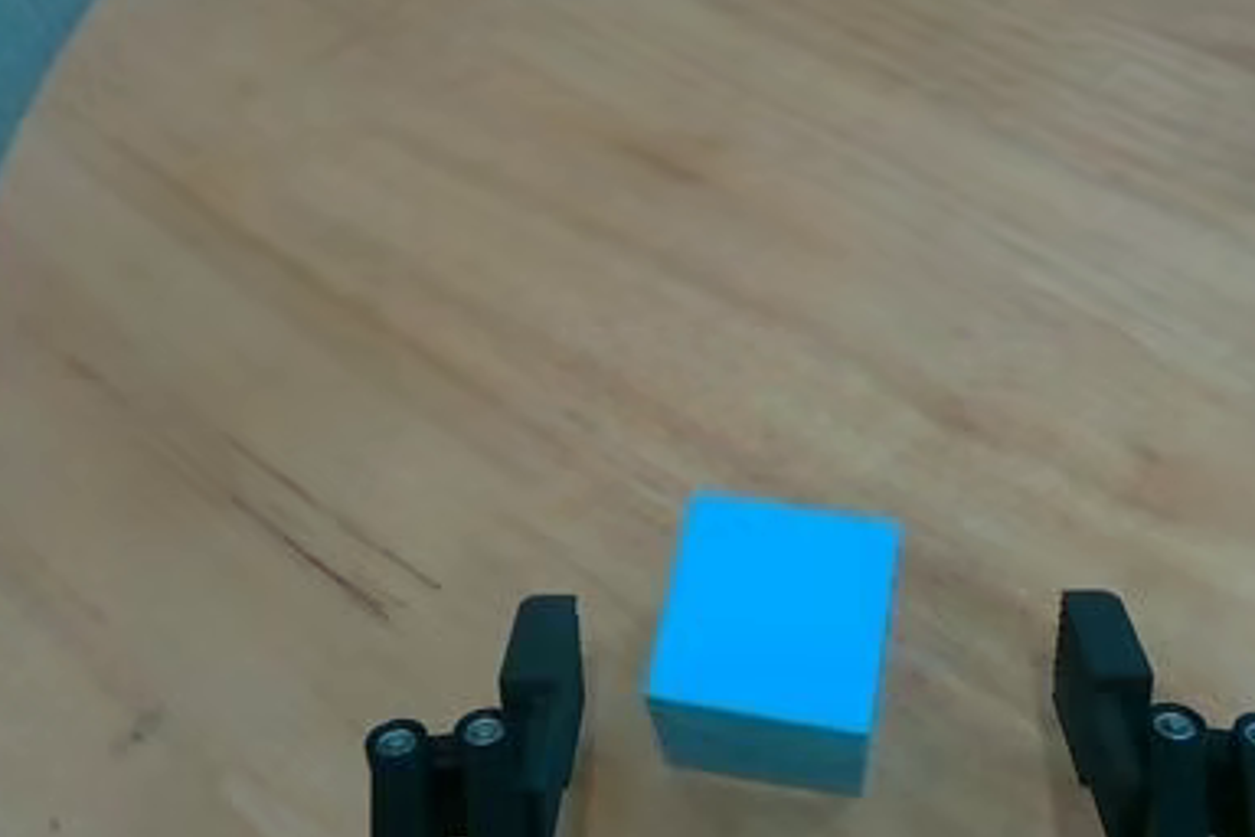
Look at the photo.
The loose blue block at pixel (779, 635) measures 3.0 centimetres across.
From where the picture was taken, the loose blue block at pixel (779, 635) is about 16.9 centimetres away.
